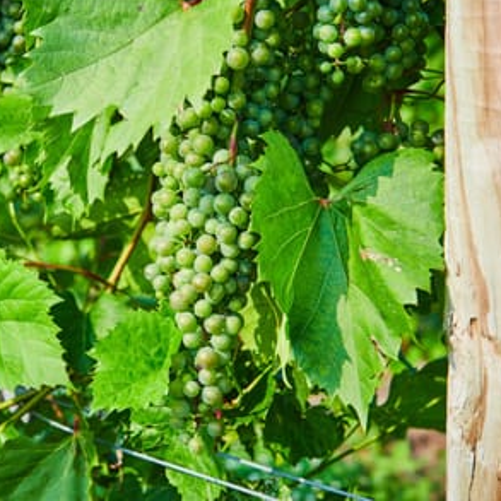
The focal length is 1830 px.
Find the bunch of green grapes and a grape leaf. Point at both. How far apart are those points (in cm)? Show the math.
Bunch of green grapes: pixel (214, 212), depth ~ 88.5 cm
Grape leaf: pixel (349, 260), depth ~ 87.3 cm
Difference across the image ~ 6.8 cm
Depth difference = 88.5 - 87.3 = 1.2 cm
Total distance = sqrt(difference across the image**2 + depth difference**2) = sqrt(6.8**2 + 1.2**2) = 6.9 cm
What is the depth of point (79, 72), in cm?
88.5
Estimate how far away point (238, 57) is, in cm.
87.1
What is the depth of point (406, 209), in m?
0.867
